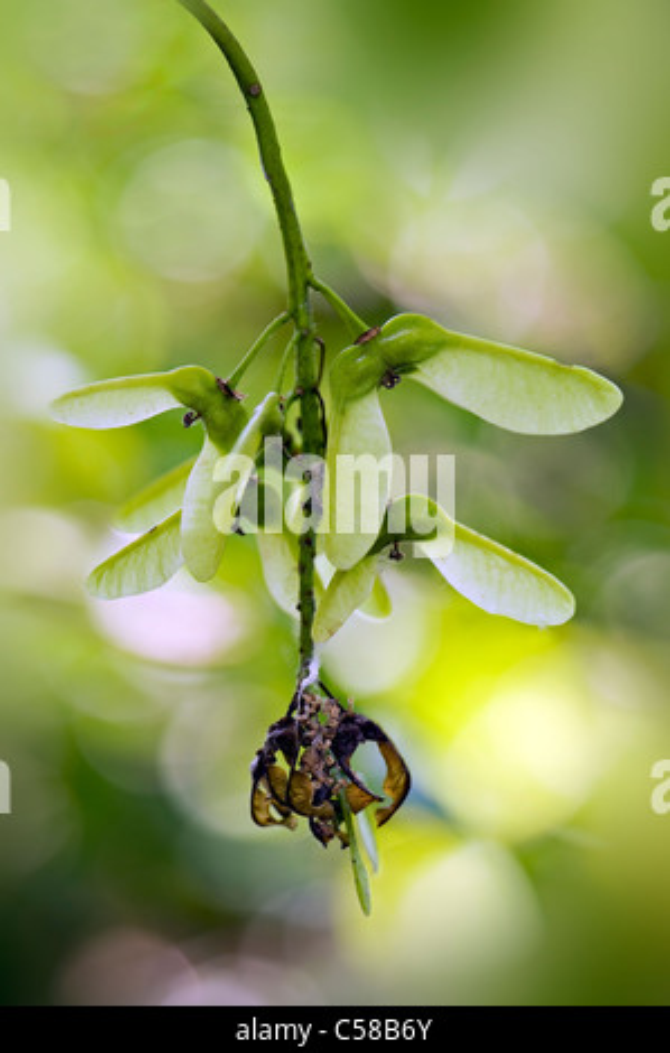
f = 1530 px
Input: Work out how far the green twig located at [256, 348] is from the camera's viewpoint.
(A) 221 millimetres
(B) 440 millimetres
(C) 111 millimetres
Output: A
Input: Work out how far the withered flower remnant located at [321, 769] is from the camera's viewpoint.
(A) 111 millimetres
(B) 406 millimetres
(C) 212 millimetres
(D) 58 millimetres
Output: C
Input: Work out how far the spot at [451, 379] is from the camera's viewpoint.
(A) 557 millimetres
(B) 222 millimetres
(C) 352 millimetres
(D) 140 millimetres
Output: B
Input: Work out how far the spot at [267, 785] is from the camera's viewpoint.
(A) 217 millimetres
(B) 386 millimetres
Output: A
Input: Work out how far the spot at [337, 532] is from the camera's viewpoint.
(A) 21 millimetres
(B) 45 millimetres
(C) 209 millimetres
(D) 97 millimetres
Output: C
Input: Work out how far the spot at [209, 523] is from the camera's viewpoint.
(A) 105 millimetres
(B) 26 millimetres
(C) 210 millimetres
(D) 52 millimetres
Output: C
